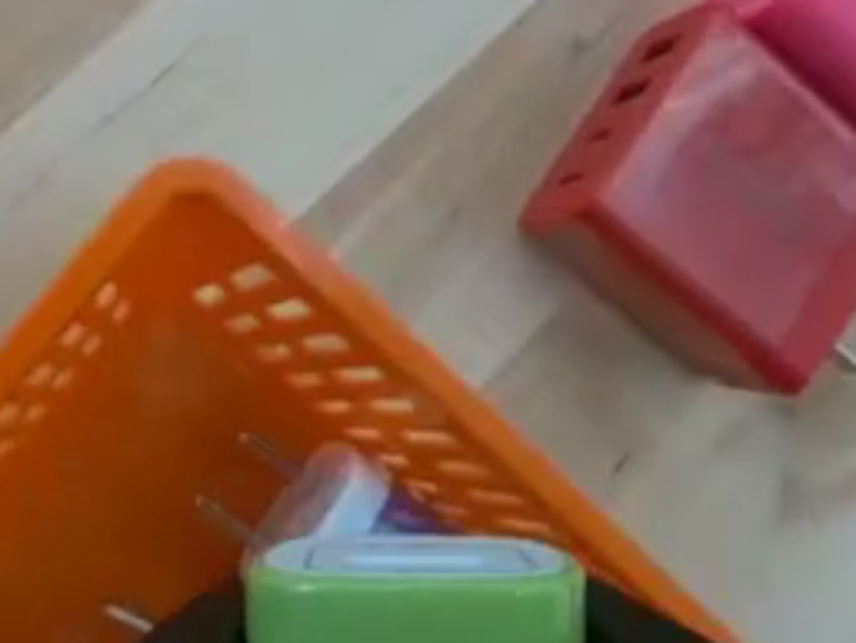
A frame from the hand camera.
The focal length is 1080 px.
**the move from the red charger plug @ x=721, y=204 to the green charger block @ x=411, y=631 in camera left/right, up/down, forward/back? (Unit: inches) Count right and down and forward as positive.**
(-2.4, 2.1, -4.0)

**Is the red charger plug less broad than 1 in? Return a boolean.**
False

